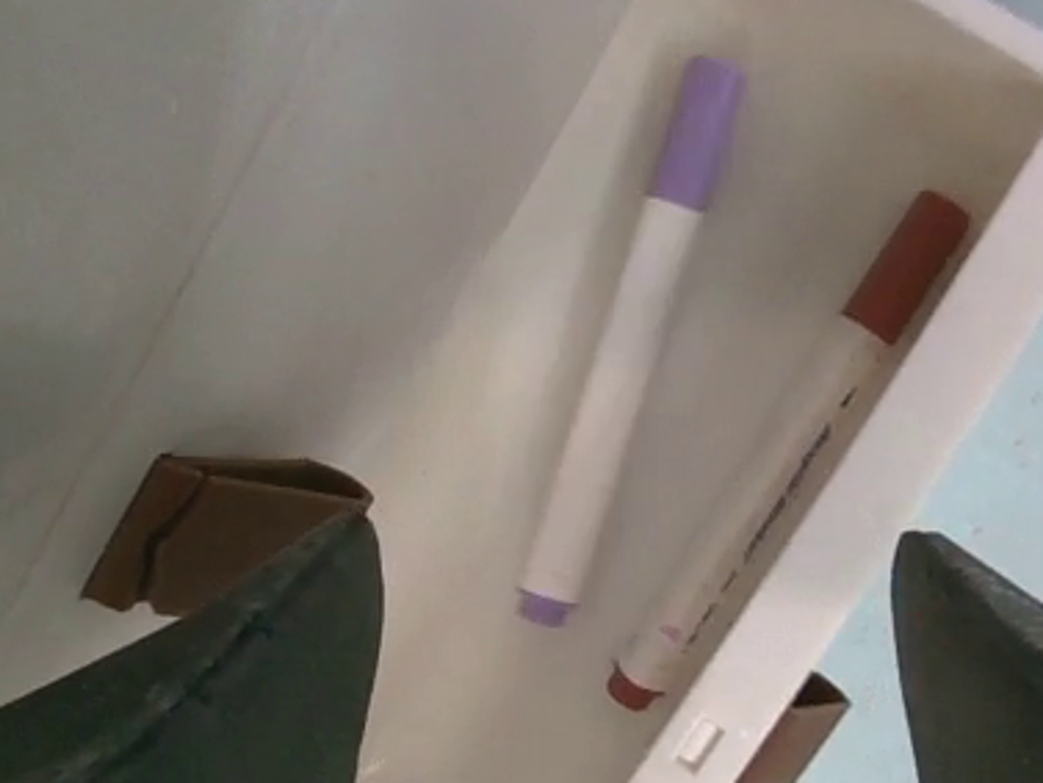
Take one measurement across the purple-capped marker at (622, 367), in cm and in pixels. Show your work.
Actual span ≈ 12.7 cm
Edge pixels: (540, 624), (722, 61)
Apparent span = √((722 - 540)² + (624 - 61)²) = 592 px
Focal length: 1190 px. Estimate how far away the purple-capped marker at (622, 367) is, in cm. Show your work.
Distance = focal length × actual span / apparent span = 1190 × 12.7 / 592 = 25.5 cm
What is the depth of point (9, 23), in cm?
8.3
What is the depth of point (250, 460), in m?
0.153
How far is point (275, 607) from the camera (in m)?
0.114
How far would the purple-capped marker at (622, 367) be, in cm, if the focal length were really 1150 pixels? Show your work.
Distance = focal length × actual span / apparent span = 1150 × 12.7 / 592 = 24.7 cm
